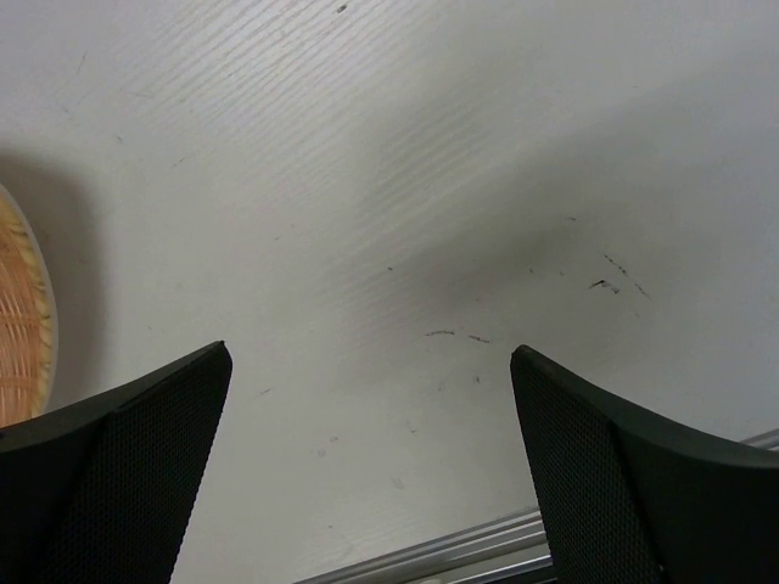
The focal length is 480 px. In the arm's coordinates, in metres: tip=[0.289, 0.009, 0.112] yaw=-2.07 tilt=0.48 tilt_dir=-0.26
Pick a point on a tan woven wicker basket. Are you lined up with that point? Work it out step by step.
Tan woven wicker basket: at (28, 321)
Going straight down, the gripper lands at: (403, 250)
Gap right in the picture ~ -0.210 m
Gap up in the picture ~ -0.045 m
Picture right, in the arm's axes = (cos(yaw), sin(yaw)) = (cos(-2.07), sin(-2.07)) = (-0.479, -0.878)
Picture up, in the arm's axes = (-sin(yaw), cos(yaw)) = (0.878, -0.479)
Move = gap right * picture right + gap up * picture up = -0.210 * (-0.479, -0.878) + (-0.045) * (0.878, -0.479) = (0.061, 0.206) m
Goal = tip + move = (0.289, 0.009) + (0.061, 0.206) = (0.350, 0.215) m
Distance to move = sqrt(0.061**2 + 0.206**2) = 0.215 m
Lined up (within 0.02 m)? 0.215 >= 0.02, so no
